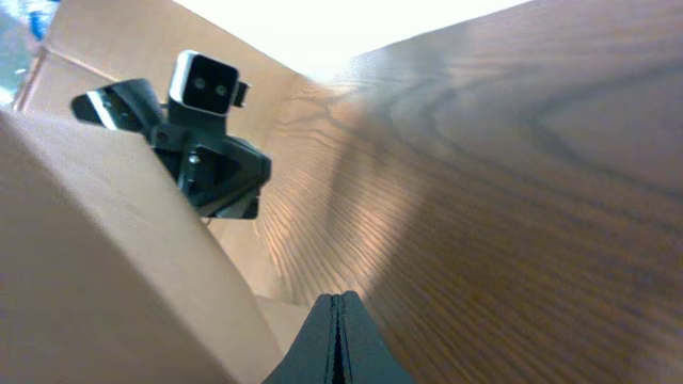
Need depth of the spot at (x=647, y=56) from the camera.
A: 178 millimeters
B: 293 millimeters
A

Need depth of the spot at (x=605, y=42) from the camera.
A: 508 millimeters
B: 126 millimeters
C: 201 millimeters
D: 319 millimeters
C

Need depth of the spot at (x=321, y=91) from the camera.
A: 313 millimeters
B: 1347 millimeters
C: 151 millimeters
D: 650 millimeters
D

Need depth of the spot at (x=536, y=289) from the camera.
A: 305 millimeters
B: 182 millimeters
B

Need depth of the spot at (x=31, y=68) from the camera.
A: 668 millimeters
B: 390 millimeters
A

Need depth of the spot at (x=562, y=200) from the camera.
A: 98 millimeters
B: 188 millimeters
B

